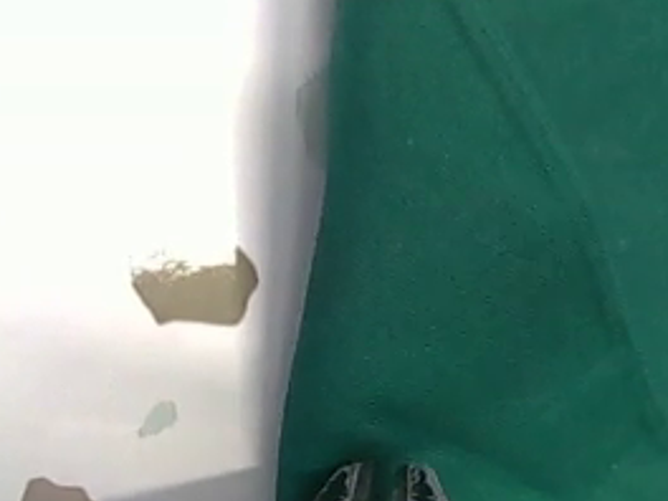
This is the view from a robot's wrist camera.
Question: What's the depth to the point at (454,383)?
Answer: The camera is 16.1 cm from the point at (454,383).

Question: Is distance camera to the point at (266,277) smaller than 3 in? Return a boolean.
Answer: false

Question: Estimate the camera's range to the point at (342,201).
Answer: 15.2 cm or so.

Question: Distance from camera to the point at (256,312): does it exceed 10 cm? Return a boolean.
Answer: true

